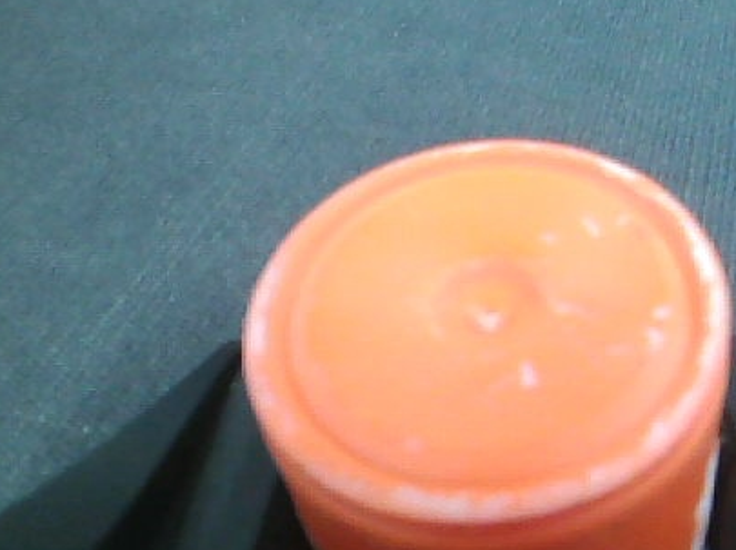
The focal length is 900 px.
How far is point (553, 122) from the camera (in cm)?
22.6
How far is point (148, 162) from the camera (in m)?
0.205
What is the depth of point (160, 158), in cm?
20.6
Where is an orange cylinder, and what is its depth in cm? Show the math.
Position in the image: (487, 334)
Edge pixels: (246, 378), (726, 378)
Span in pixels = 726 - 246 = 480 px
Actual span ~ 4.2 cm
Depth = focal length * actual span / span in pixels = 900 * 4.2 / 480 = 7.9 cm
